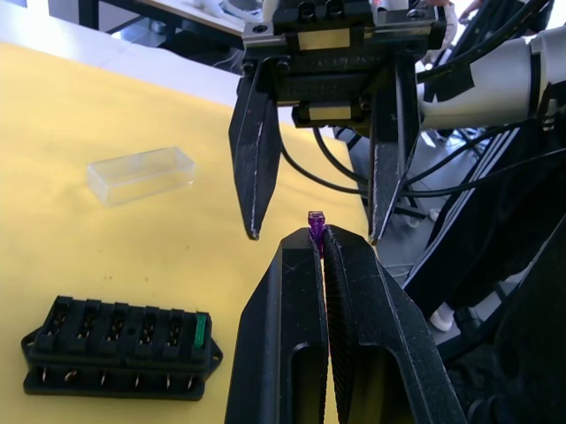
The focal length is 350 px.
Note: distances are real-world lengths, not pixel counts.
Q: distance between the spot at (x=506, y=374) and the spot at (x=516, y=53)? around 10.4 in
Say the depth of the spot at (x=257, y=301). around 2.7 in
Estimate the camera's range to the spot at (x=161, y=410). around 7.7 in
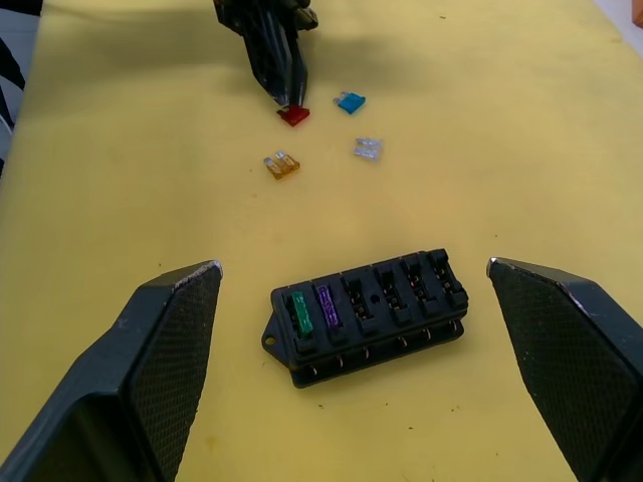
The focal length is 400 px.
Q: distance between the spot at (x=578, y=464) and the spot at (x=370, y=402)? around 5.1 in
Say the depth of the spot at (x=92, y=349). around 2.5 in
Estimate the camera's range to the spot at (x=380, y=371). around 7.8 in
